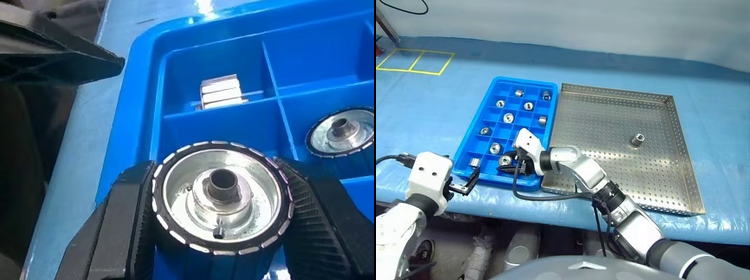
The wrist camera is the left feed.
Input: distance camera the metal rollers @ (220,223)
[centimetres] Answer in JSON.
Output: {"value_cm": 7.7}
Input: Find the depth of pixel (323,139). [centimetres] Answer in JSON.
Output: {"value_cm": 15.6}
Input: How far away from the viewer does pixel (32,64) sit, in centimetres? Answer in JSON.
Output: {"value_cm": 10.0}
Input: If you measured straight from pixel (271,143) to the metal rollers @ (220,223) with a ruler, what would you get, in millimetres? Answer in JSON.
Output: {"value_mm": 106}
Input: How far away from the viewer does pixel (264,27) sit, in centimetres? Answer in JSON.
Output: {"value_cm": 18.4}
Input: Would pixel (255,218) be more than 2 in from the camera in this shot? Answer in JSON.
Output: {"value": true}
